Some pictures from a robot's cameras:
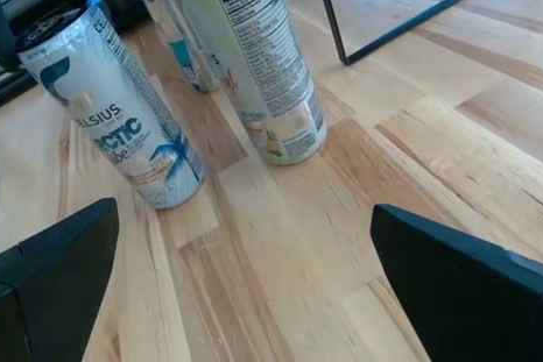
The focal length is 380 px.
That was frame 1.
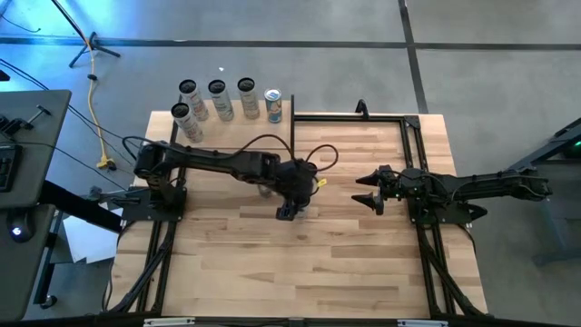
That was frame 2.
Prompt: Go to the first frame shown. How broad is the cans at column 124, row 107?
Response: 5.4 centimeters

